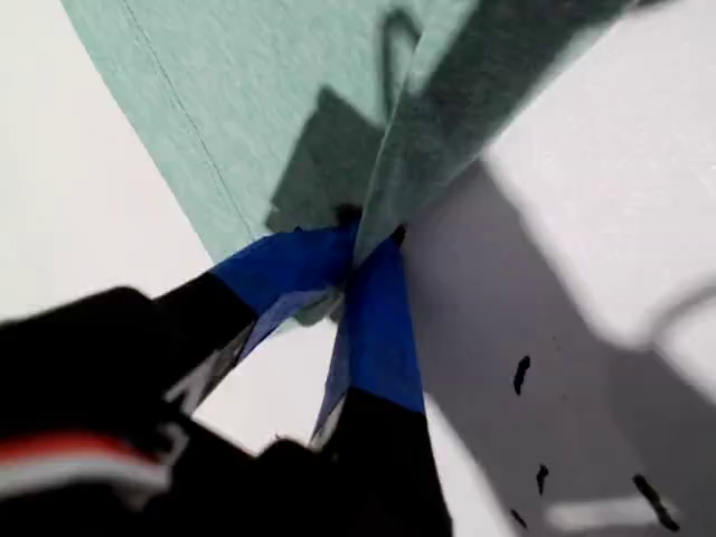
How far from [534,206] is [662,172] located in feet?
0.071

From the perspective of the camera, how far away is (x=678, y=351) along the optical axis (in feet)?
0.325

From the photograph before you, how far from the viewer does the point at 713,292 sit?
92 millimetres

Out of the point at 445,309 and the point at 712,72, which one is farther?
the point at 445,309

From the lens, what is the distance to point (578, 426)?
0.393 ft

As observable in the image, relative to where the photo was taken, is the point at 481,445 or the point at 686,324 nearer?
the point at 686,324

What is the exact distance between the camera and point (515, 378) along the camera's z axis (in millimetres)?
124

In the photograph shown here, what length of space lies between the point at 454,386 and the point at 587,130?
0.069 meters

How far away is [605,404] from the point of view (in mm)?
113

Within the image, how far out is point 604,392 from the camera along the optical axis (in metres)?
0.112

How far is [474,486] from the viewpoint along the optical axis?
5.75 inches

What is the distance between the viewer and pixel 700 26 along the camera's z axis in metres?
0.078

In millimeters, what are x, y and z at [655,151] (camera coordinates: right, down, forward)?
(47, -18, 86)

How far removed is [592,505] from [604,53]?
99 millimetres

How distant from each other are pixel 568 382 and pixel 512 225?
3.6 cm

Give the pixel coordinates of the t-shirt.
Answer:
(258, 100)

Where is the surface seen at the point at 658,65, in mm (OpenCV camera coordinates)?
(45, -30, 82)
